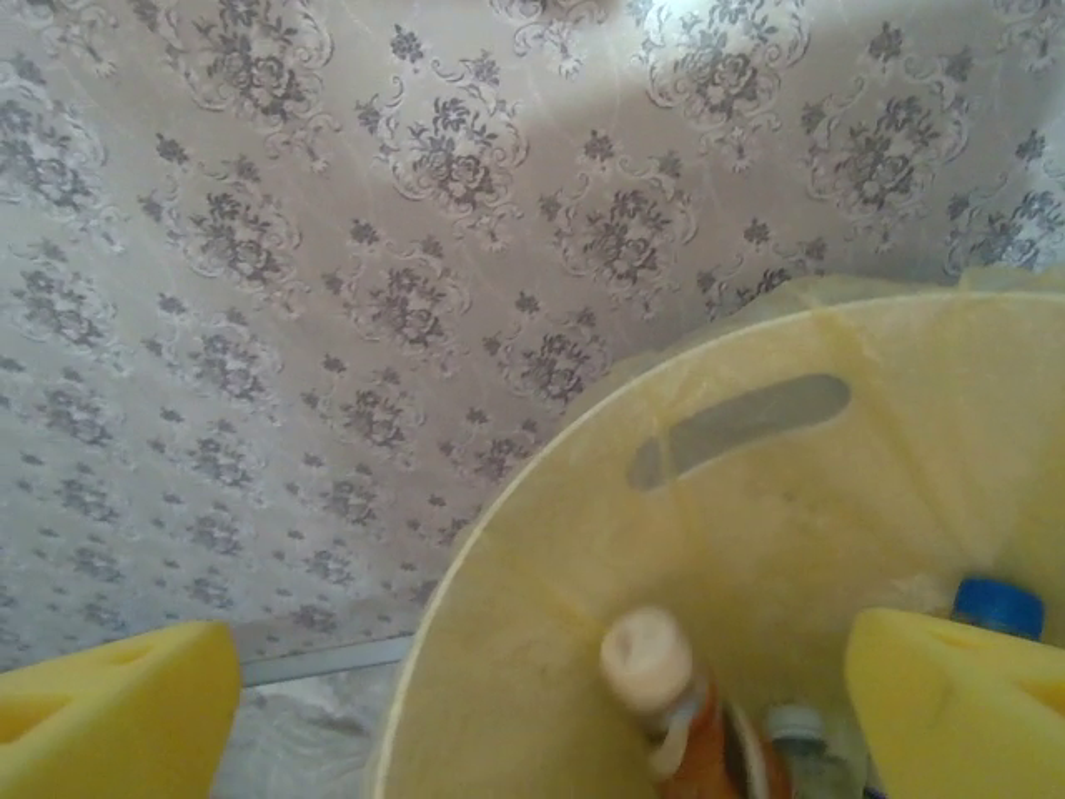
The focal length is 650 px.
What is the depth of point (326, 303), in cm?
33.5
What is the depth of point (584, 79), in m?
0.259
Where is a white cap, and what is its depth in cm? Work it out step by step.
Pixel: (644, 653)
Opposite edges: (625, 617), (669, 705)
Apparent size = √((669 - 625)² + (705 - 617)²) = 98 px
Actual size ≈ 3.6 cm
Distance from the camera = focal length × actual size / apparent size = 650 × 3.6 / 98 = 23.9 cm
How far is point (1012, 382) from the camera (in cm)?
20.8
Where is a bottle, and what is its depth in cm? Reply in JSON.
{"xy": [708, 756], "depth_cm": 25.9}
